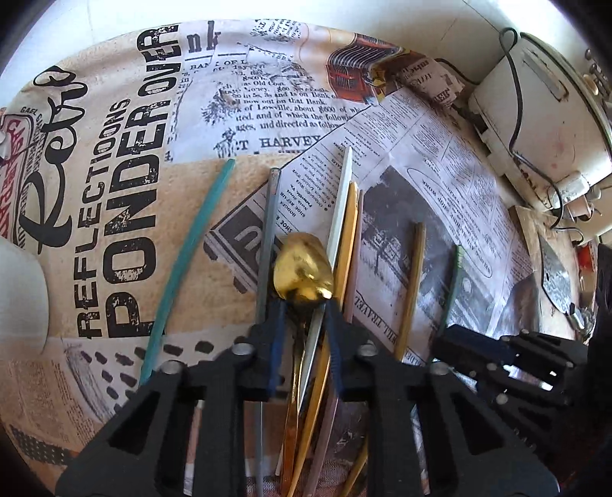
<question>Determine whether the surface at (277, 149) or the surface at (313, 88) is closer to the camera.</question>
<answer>surface at (277, 149)</answer>
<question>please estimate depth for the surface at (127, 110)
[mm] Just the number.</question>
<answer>141</answer>
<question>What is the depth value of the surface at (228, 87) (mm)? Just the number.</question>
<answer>172</answer>
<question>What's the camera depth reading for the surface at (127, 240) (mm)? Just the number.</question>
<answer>116</answer>
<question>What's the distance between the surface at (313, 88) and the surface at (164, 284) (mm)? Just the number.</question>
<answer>214</answer>
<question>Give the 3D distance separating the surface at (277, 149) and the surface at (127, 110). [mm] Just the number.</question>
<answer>155</answer>
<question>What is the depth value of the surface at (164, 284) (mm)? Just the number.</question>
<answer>115</answer>
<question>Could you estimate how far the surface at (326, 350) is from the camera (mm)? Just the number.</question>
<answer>123</answer>
